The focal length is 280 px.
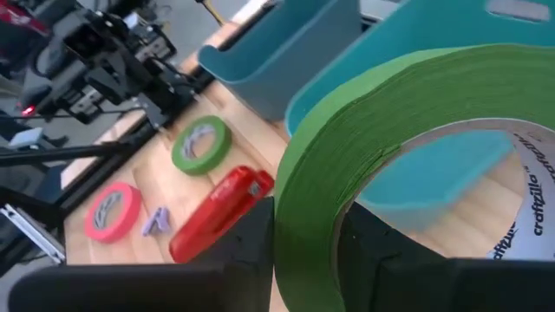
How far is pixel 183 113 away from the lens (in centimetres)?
64.0

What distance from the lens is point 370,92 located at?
7.4 centimetres

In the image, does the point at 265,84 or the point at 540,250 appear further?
the point at 265,84

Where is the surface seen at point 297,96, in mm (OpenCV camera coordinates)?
(27, -73, 334)

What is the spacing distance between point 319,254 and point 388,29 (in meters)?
0.345

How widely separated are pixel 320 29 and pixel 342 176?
0.385m

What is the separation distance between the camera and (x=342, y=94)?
0.088m

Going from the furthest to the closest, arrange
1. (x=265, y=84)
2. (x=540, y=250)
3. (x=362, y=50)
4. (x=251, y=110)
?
(x=251, y=110), (x=265, y=84), (x=362, y=50), (x=540, y=250)

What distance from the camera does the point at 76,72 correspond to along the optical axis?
0.395 metres

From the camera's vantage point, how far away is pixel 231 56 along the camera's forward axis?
54.0 cm

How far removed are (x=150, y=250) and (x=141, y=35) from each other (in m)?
0.342

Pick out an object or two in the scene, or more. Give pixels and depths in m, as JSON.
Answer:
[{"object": "green roll", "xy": [303, 208], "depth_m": 0.083}]

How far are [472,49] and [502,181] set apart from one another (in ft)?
1.004

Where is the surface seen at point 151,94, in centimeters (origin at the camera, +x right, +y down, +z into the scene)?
(-26.6, -13.7, 60.2)

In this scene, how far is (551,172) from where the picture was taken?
93mm

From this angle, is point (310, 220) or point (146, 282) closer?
point (146, 282)

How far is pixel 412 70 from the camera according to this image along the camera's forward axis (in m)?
0.072

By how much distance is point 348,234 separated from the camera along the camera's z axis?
0.079m
